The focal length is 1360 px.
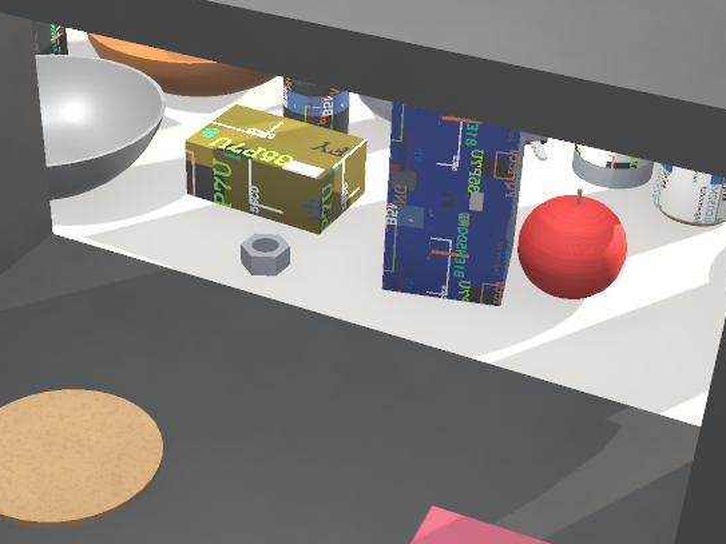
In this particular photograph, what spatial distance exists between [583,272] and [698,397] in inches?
3.72

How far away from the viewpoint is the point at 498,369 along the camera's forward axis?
71.9 cm

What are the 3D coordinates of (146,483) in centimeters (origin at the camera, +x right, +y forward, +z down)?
(-10.0, 62.7, 9.8)

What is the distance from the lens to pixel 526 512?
2.061ft

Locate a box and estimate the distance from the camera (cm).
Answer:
(276,167), 84.3 cm

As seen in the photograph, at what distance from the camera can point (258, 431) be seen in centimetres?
66.8

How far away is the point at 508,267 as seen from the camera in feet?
2.72

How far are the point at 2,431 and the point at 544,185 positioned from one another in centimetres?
41.9

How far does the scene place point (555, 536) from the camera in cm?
61.6

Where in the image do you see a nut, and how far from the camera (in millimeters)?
(265,254), 807 millimeters

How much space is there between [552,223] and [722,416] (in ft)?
1.52

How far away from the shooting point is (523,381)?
2.332 ft

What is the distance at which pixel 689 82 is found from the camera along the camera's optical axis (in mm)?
291

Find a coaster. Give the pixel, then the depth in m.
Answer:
(60, 459), 0.638 m

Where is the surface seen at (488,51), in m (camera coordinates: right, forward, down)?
(0.027, 0.301, -0.048)

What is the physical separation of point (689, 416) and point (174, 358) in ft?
0.88

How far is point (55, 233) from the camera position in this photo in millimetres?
844
